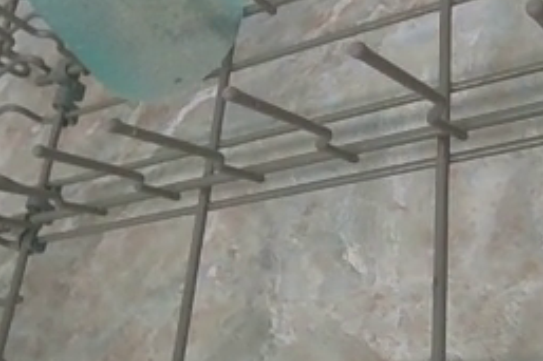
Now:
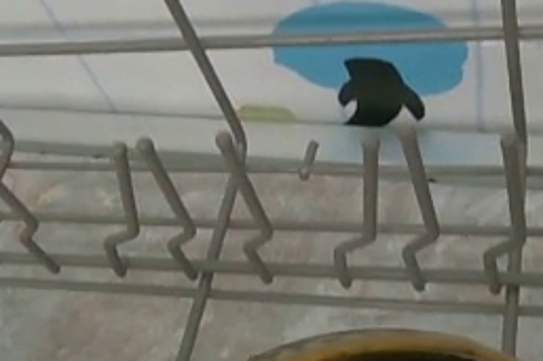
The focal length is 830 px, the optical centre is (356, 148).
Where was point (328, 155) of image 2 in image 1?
out of view
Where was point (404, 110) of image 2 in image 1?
out of view
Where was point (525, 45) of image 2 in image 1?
out of view
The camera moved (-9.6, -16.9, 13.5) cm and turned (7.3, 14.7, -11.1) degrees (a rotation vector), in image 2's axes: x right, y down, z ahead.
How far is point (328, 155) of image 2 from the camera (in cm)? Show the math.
In image 1: out of view, so can't triangulate
Depth ≈ 39.1 cm
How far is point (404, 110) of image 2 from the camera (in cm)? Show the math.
In image 1: out of view, so can't triangulate
Depth ≈ 38.8 cm
